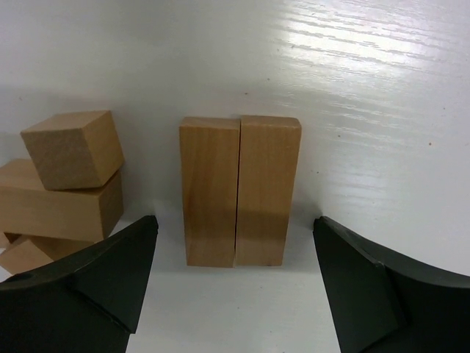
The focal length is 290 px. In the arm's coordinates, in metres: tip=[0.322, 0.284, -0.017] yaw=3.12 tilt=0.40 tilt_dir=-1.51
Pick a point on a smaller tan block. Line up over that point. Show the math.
Smaller tan block: at (30, 253)
Going straight down, the gripper lands at: (234, 222)
Gap right in the picture ≈ -0.096 m
Gap up in the picture ≈ -0.005 m
Picture right, in the arm's axes = (cos(yaw), sin(yaw)) = (cos(3.12), sin(3.12)) = (-1.000, 0.022)
Picture up, in the arm's axes = (-sin(yaw), cos(yaw)) = (-0.022, -1.000)
Move = gap right × picture right + gap up × picture up = -0.096 × (-1.000, 0.022) + (-0.005) × (-0.022, -1.000) = (0.096, 0.003) m
New position = tip + move = (0.322, 0.284) + (0.096, 0.003) = (0.418, 0.287) m
Length of the move = √(0.096² + 0.003²) = 0.096 m
Lined up before moving (within 0.02 m)? 0.096 ≥ 0.02, so no
